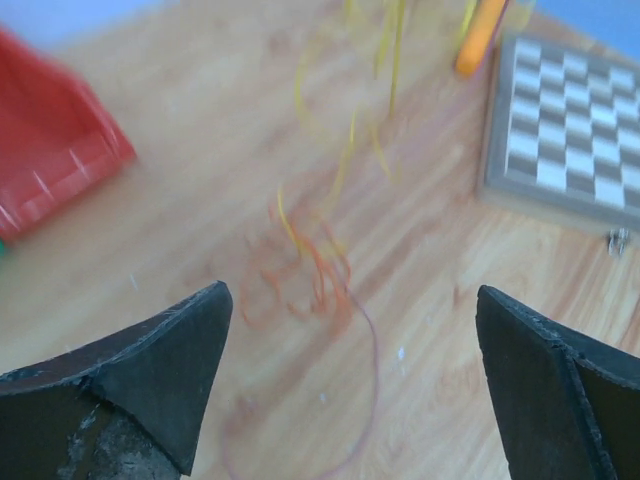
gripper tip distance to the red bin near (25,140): 40.8 centimeters
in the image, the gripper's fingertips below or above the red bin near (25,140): below
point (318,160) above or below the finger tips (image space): above
